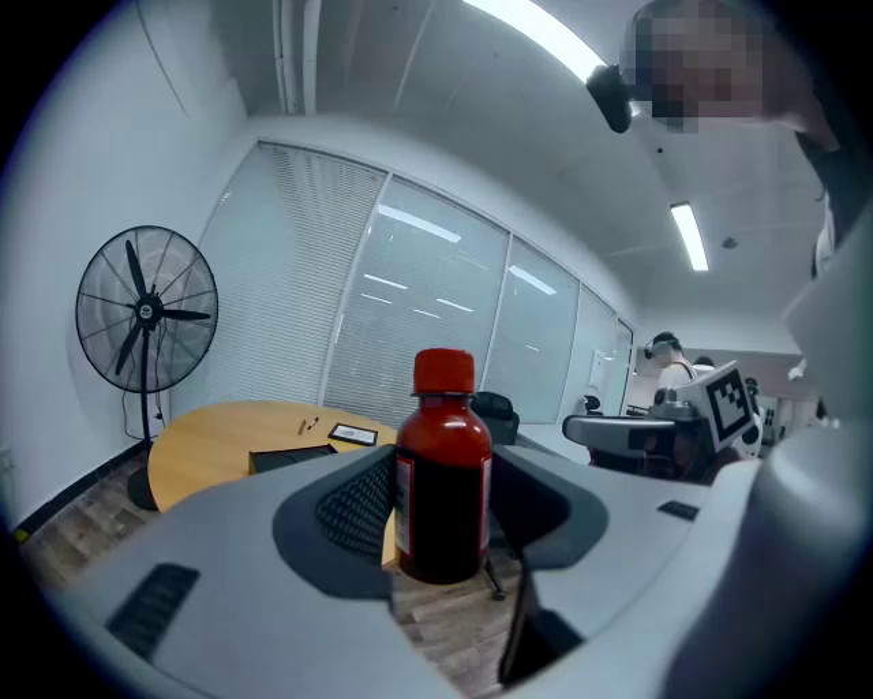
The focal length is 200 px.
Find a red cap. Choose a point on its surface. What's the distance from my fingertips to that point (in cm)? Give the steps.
Where the fingertips would meet: pixel (452, 442), depth ≈ 11.0 cm
Red cap: pixel (444, 370), depth ≈ 8.4 cm
Ahead = object depth - fingertip depth = 8.4 - 11.0 = -2.6 cm
Right of the fingertips ≈ -0.6 cm
Down from the fingertips ≈ -4.4 cm
Total distance = √(ahead² + right² + down²) = √((-2.6)² + (-0.6)² + (-4.4)²) = 5.1 cm
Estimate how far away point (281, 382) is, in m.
1.018
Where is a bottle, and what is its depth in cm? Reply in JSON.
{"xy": [444, 443], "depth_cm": 7.5}
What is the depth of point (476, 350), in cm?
150.4
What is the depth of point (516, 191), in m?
1.608
